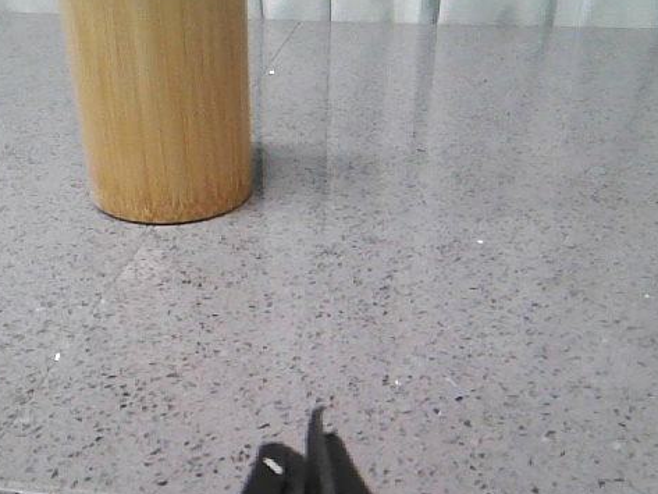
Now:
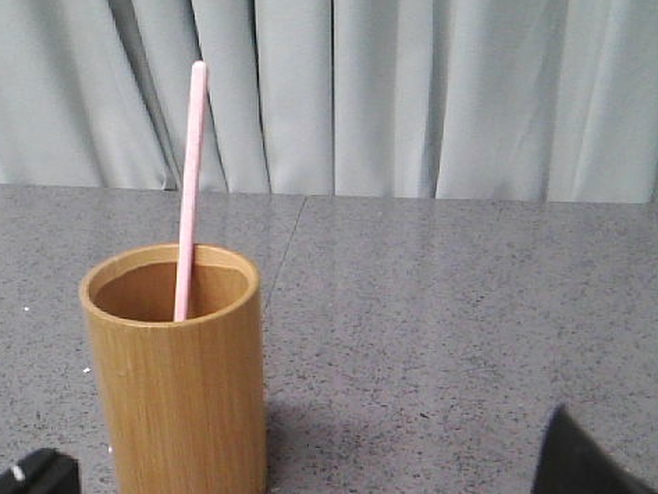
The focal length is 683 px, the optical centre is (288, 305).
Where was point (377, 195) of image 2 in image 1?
[376, 21]
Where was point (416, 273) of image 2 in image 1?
[416, 67]
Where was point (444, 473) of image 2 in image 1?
[442, 184]
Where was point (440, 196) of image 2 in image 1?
[441, 22]
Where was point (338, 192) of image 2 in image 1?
[335, 19]
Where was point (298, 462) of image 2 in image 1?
[285, 178]
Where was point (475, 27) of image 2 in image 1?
out of view
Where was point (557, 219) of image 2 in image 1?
[564, 35]
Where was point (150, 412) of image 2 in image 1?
[121, 30]
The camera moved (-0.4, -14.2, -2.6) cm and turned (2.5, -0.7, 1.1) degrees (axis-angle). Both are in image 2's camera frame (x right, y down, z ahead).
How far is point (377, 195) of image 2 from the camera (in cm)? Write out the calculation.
Same point in image 1: (376, 21)
Lens distortion: small
Corrected for the turn = (376, 21) rotated by (-2.5, 0.7, -1.1) degrees = (378, 53)
Shift in y = 53 - 195 = -142 px
Pixels from centre = 53 - 305 = -252 px
Depth = (focal length * move down - pixels from centre * move ahead) / shift = (683 * (-14.2) - (-252) * (-2.6)) / (-142) = (-9698.6 - 655.2) / (-142) = -10353.8 / (-142) = 72.9 cm
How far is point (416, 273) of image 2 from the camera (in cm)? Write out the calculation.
Same point in image 1: (416, 67)
Lens distortion: small
Corrected for the turn = (416, 67) rotated by (-2.5, 0.7, -1.1) degrees = (419, 97)
Shift in y = 97 - 273 = -176 px
Pixels from centre = 97 - 305 = -208 px
Depth = (focal length * move down - pixels from centre * move ahead) / shift = (683 * (-14.2) - (-208) * (-2.6)) / (-176) = (-9698.6 - 540.8) / (-176) = -10239.4 / (-176) = 58.2 cm
